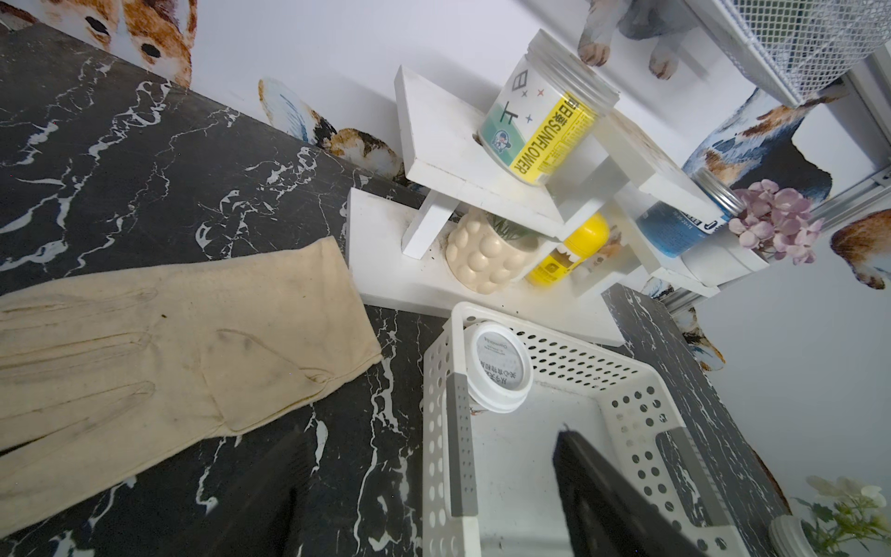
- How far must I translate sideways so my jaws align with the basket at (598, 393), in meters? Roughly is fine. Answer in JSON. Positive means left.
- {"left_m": -0.21}
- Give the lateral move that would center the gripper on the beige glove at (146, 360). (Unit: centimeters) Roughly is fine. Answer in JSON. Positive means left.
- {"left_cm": 18}
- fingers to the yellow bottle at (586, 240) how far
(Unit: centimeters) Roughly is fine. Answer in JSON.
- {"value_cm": 38}
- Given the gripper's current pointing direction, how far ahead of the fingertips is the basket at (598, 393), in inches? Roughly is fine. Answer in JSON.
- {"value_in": 9}
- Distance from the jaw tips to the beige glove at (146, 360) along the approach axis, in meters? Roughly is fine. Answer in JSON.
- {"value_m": 0.09}
